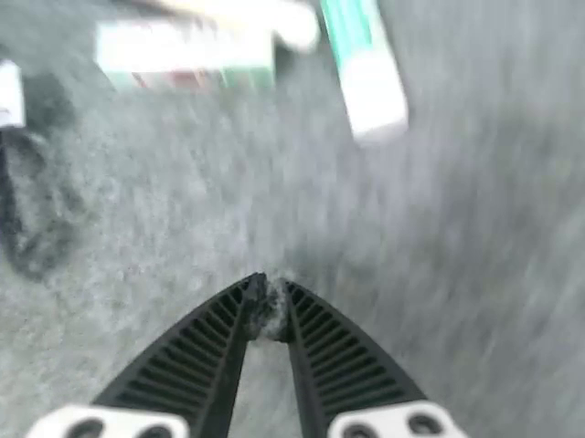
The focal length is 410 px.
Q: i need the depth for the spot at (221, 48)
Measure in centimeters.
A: I'd say 15.8 cm.
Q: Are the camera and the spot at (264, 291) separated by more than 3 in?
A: yes
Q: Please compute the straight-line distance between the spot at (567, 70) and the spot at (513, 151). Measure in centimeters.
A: Somewhere around 4.1 cm.
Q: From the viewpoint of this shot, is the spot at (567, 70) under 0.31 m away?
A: yes
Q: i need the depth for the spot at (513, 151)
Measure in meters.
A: I'd say 0.153 m.
